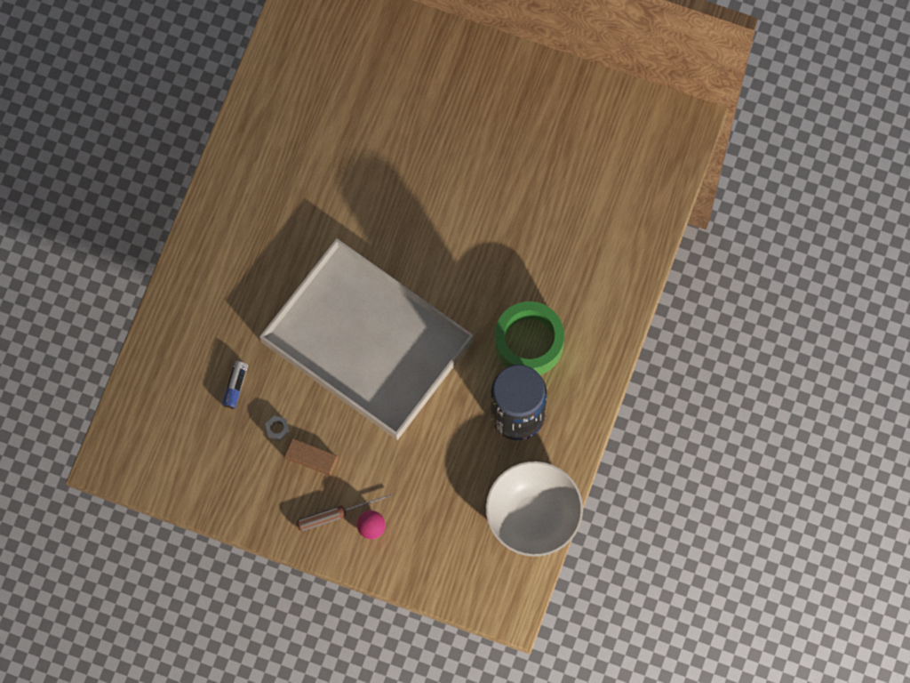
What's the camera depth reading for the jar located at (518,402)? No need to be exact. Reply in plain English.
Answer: Judging by eye, the jar located at (518,402) is 4.2 metres from the camera.
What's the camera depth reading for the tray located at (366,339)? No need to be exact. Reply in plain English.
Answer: Judging by eye, the tray located at (366,339) is 4.3 metres from the camera.
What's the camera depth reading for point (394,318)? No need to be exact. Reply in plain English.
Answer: Judging by eye, point (394,318) is 4.3 metres from the camera.
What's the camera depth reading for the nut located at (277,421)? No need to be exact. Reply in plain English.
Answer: Judging by eye, the nut located at (277,421) is 4.3 metres from the camera.
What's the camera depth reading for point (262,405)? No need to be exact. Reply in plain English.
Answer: Judging by eye, point (262,405) is 4.3 metres from the camera.
